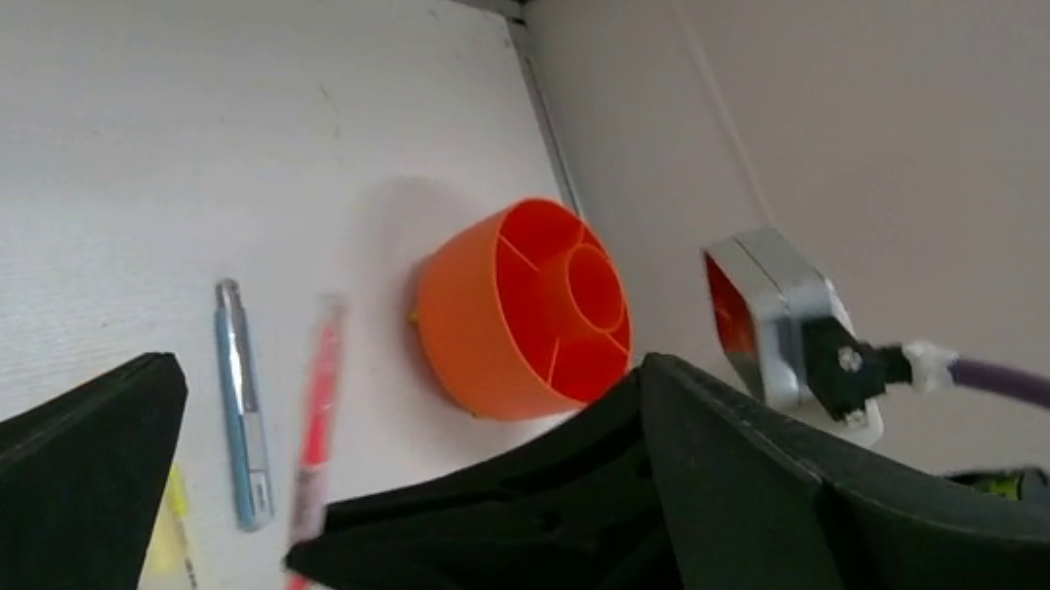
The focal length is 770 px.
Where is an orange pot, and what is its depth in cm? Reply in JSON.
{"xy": [523, 308], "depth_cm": 51.3}
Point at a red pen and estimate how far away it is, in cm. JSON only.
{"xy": [328, 357], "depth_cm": 48.9}
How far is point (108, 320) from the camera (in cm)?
39.9
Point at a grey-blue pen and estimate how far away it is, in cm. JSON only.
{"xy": [246, 431], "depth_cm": 42.4}
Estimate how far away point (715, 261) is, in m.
0.225
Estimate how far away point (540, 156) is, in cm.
73.6
